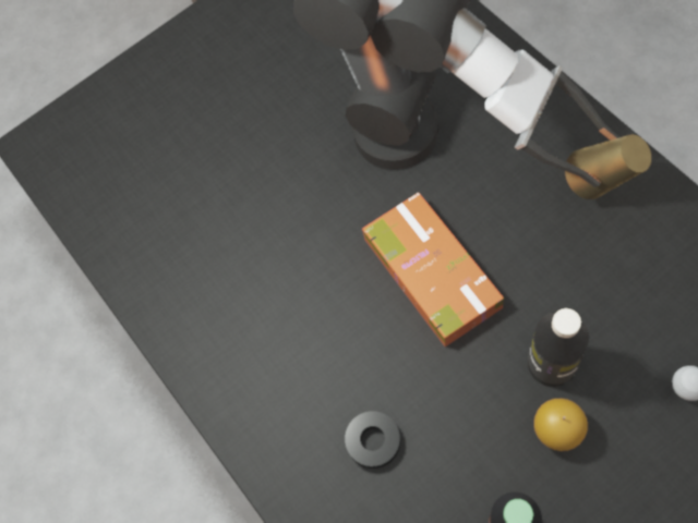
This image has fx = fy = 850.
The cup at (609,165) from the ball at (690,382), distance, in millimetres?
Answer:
290
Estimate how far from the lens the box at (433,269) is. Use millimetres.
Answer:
1140
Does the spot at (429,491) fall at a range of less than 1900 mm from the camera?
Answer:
yes
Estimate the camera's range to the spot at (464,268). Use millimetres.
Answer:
1135
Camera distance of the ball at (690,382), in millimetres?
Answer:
1037
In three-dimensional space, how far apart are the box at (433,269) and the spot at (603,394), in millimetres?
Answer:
272
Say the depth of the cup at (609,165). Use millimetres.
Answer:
1084
